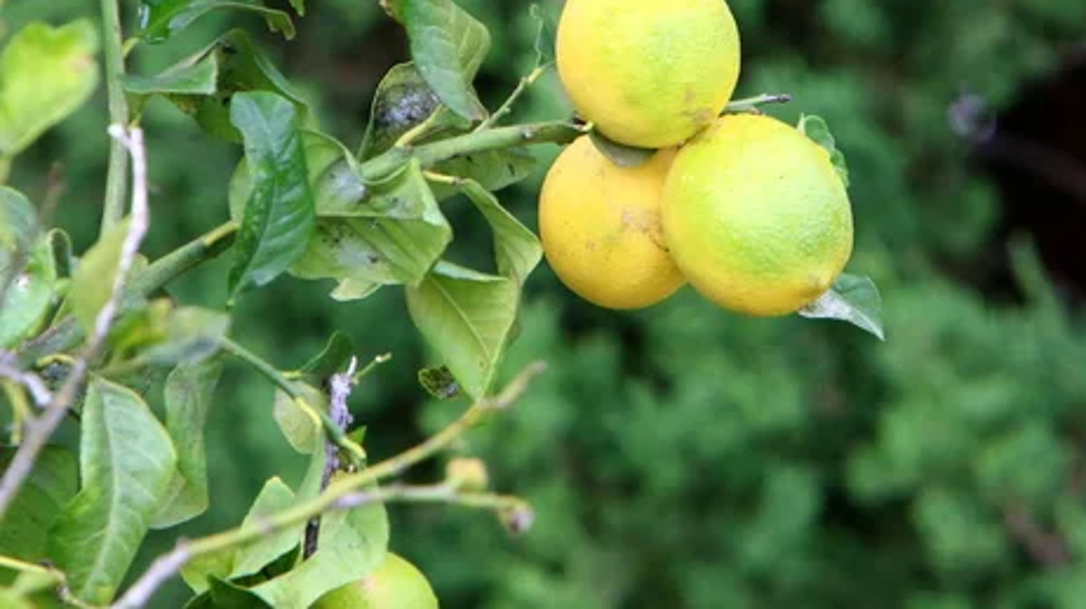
Question: For this image, determine the depth of the ripe lemon near (758, 217). Measure in m. Return JSON.
Answer: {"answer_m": 0.814}

Question: Not the length, the width: how wide is the thin twig near (330, 447) in m? Return JSON.
Answer: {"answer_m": 0.004}

Question: Jaw opening for the ripe lemon near (758, 217) in m? Return JSON.
Answer: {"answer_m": 0.068}

